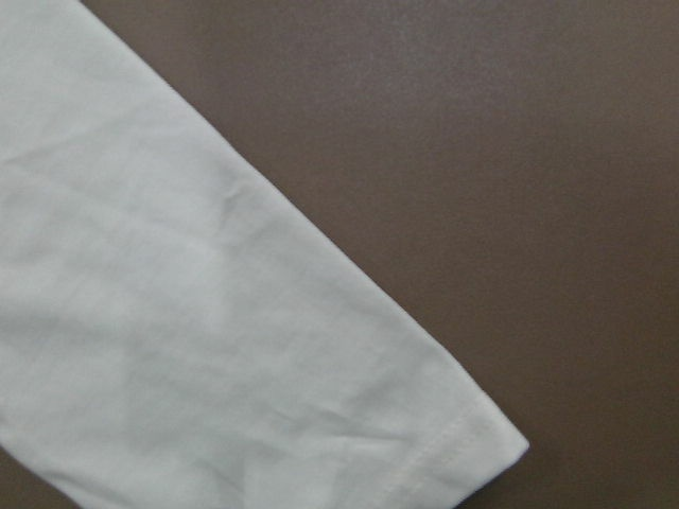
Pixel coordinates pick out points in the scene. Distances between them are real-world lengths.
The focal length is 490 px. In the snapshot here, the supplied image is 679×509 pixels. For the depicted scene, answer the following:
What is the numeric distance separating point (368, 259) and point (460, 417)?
5.7cm

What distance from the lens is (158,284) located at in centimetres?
15.8

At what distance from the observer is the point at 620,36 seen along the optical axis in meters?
0.148

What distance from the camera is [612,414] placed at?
15.2 cm

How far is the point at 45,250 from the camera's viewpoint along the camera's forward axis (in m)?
0.160

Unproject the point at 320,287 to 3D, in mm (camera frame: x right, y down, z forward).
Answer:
(-6, 11, 155)

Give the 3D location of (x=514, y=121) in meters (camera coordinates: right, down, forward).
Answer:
(0.053, -0.041, 0.151)

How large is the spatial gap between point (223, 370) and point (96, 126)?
0.291ft

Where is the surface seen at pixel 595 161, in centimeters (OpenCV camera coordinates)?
(7.8, -2.8, 15.0)

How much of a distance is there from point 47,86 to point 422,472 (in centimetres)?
17.3

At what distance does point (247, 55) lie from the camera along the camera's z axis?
0.508 ft

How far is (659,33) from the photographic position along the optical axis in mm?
147

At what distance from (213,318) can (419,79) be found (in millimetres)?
100

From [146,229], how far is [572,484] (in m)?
0.157

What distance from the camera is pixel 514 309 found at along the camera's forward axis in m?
0.154

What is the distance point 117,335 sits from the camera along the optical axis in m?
0.159

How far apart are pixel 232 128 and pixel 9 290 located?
3.59 inches

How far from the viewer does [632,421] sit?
15.2cm
